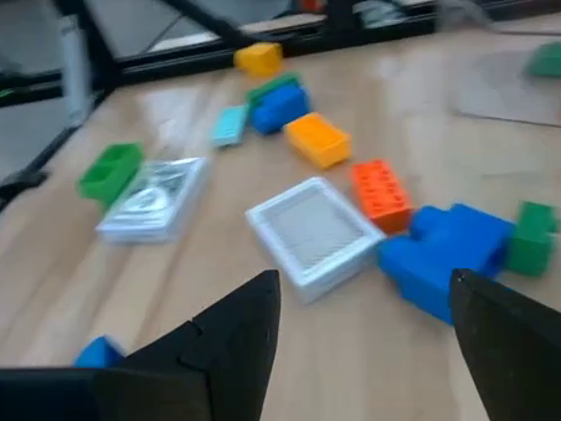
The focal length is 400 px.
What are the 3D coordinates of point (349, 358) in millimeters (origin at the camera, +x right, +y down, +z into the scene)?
(40, 84, 223)

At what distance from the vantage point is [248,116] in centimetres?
45.5

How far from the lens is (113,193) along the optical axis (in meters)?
0.373

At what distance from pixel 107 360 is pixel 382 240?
0.586 feet

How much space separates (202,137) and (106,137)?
0.144m

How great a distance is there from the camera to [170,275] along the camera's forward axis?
12.32 inches

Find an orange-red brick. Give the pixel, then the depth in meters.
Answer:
(381,195), 0.286 meters

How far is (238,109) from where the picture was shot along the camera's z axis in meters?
0.459

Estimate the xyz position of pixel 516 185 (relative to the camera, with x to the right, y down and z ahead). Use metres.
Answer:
(0.179, -0.019, 0.283)

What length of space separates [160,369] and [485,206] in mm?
276

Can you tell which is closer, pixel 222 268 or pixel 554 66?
pixel 222 268

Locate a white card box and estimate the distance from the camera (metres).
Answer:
(313,232), 0.280 metres

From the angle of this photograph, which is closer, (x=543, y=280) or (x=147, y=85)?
(x=543, y=280)

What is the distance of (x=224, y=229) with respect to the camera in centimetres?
33.6

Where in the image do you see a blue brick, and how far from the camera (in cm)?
[447, 252], 21.9 cm

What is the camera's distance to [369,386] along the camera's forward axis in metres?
0.208

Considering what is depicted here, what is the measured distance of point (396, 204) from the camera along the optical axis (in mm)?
272

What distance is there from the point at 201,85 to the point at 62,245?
0.986 feet

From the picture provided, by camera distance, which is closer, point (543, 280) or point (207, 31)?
point (543, 280)

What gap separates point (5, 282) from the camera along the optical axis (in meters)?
0.359
